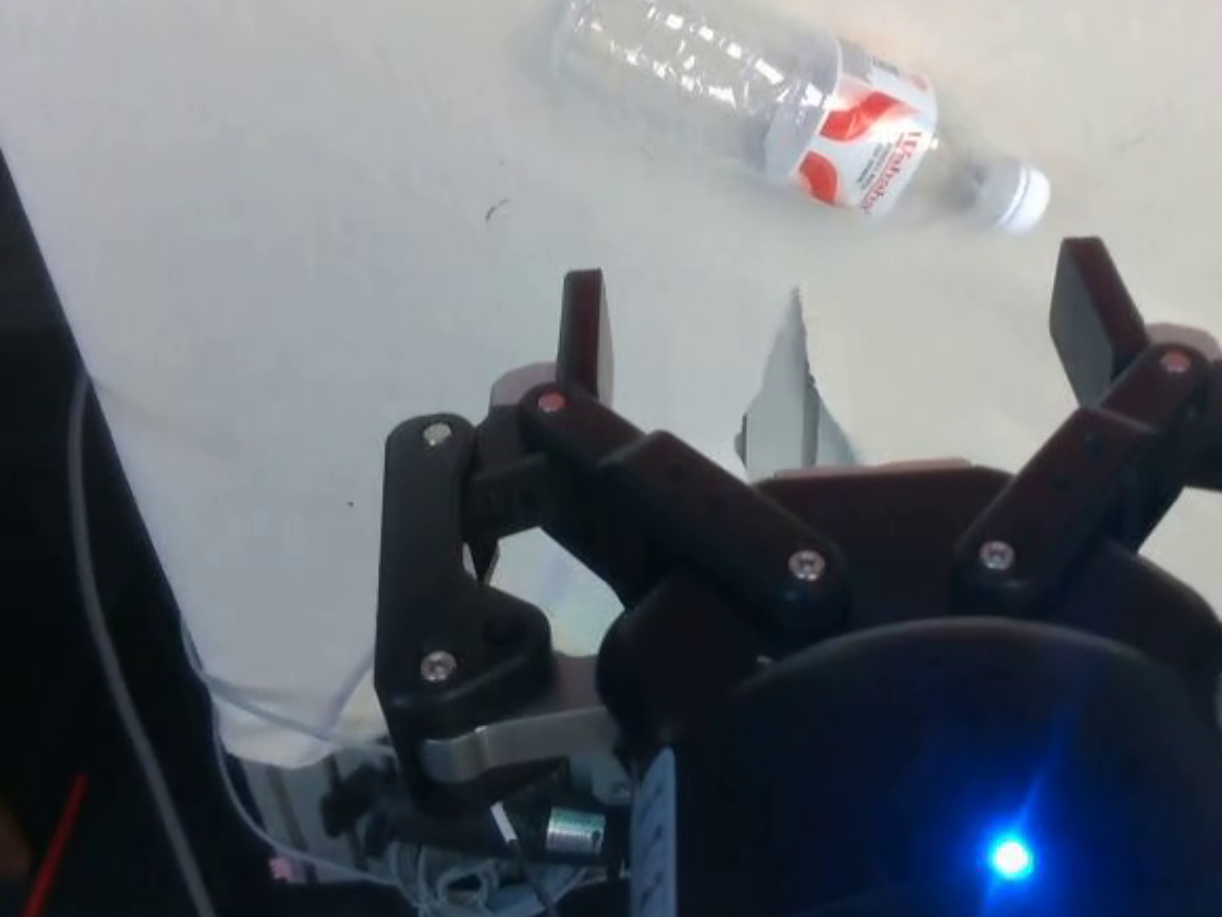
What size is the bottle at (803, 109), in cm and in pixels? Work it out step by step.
True span ≈ 22.8 cm
Edge pixels: (563, 21), (1048, 200)
Span in the image = sqrt((1048 - 563)^2 + (200 - 21)^2) = 517 px
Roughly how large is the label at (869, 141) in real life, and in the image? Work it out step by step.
True span ≈ 6.0 cm
Edge pixels: (847, 207), (895, 68)
Span in the image = sqrt((895 - 847)^2 + (207 - 68)^2) = 147 px
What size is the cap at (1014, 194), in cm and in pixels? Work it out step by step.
True span ≈ 3.1 cm
Edge pixels: (1000, 231), (1026, 164)
Span in the image = sqrt((1026 - 1000)^2 + (231 - 164)^2) = 72 px
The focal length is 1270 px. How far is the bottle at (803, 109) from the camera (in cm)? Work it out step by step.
Distance from the camera = focal length * true span / span in the image = 1270 * 22.8 / 517 = 56.0 cm
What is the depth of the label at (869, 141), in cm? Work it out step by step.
Distance from the camera = focal length * true span / span in the image = 1270 * 6.0 / 147 = 51.8 cm
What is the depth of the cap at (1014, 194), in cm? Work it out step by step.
Distance from the camera = focal length * true span / span in the image = 1270 * 3.1 / 72 = 54.7 cm
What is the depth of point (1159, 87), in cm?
58.5
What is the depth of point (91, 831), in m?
1.058
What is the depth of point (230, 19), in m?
0.556
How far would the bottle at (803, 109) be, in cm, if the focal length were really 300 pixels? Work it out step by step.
Distance from the camera = focal length * true span / span in the image = 300 * 22.8 / 517 = 13.2 cm
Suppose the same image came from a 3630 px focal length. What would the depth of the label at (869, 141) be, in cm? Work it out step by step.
Distance from the camera = focal length * true span / span in the image = 3630 * 6.0 / 147 = 148.2 cm
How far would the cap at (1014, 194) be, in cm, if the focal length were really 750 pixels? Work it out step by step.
Distance from the camera = focal length * true span / span in the image = 750 * 3.1 / 72 = 32.3 cm
